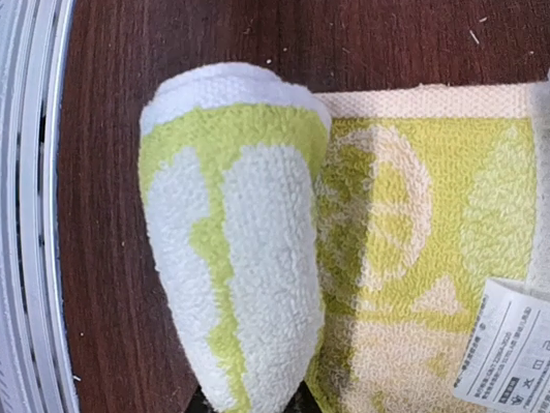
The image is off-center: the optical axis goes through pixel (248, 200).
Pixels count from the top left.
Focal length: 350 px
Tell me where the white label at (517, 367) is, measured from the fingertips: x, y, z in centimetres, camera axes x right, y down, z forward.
(6.2, -1.5, -3.3)
